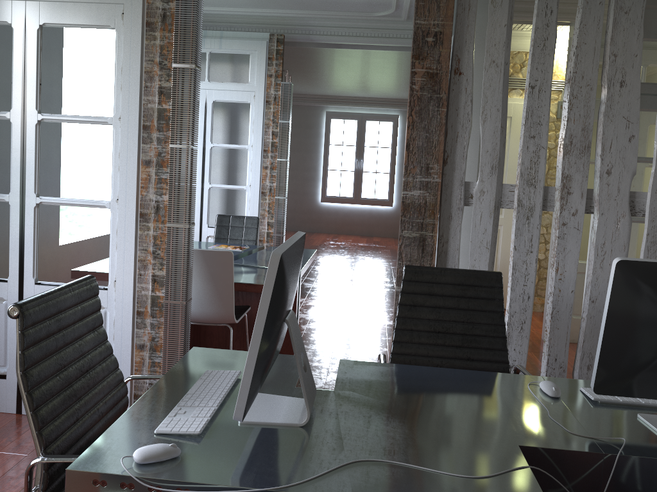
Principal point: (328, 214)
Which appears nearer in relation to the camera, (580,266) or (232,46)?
(580,266)

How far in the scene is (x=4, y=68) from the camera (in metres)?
2.94

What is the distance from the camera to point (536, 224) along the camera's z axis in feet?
8.84

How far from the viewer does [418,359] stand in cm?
236

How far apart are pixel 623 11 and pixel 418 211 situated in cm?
130

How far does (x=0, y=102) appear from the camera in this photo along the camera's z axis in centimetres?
296

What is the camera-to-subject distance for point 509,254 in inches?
242

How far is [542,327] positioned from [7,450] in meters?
4.59

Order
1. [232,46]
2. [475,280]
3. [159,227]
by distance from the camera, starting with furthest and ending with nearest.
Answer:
[232,46] → [159,227] → [475,280]

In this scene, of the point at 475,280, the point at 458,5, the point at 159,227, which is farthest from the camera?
the point at 159,227

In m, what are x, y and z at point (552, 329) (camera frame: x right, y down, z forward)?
(1.07, 0.55, 2.72)

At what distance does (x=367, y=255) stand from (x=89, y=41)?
7.18 metres

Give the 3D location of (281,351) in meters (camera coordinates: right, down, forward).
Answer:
(-0.34, 0.99, 4.10)

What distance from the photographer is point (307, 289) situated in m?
6.66

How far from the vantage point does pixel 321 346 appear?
4.53 meters

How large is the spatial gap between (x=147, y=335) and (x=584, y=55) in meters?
2.54

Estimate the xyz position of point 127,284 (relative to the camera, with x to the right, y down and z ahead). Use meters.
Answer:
(-1.04, 0.37, 2.95)

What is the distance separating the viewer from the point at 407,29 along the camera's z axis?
236 inches

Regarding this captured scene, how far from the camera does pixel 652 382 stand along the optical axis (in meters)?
1.62

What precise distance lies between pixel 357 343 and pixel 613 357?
3175mm

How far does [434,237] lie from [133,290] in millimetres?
1560

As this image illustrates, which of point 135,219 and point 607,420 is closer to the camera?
point 607,420

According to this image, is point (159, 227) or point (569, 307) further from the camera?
point (159, 227)
